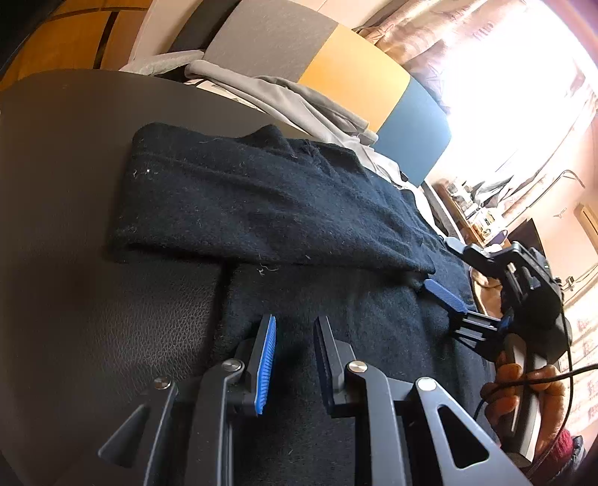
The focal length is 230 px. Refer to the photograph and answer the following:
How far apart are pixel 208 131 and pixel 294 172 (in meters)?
0.120

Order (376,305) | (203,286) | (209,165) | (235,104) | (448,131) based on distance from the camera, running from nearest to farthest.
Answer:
(203,286) < (209,165) < (376,305) < (235,104) < (448,131)

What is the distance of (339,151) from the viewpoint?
0.958 feet

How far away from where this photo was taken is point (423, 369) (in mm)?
164

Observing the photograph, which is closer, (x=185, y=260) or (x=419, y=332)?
(x=185, y=260)

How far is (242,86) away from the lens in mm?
519

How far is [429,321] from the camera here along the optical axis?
0.209m

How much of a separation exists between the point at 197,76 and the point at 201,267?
0.715 meters

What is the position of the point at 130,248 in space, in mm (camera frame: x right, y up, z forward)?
(-95, 7, 108)

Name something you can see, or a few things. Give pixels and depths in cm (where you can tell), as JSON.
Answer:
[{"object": "dark leather-textured tabletop", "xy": [93, 232]}, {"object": "pale grey crumpled garment", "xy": [284, 97], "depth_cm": 56.6}, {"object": "black knitted sweater", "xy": [284, 209]}]

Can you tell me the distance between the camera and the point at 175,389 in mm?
63

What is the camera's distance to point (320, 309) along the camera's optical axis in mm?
151

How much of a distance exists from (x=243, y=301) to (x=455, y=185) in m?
1.619

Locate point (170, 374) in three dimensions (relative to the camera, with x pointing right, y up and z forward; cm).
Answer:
(-5.8, -5.4, 8.6)

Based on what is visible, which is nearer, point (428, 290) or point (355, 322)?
point (355, 322)

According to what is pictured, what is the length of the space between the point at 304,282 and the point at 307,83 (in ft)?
2.736

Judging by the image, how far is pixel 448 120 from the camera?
0.772m

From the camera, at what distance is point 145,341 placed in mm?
89
